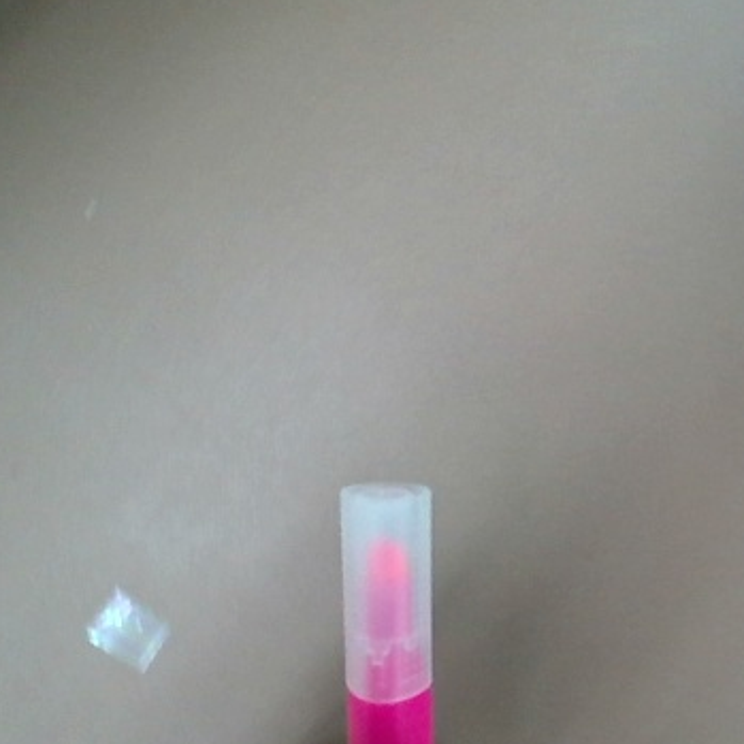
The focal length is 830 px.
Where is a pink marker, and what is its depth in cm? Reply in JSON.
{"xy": [384, 519], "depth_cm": 13.4}
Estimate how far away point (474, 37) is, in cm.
41.2
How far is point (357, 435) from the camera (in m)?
0.39
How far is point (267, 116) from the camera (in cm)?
39.3
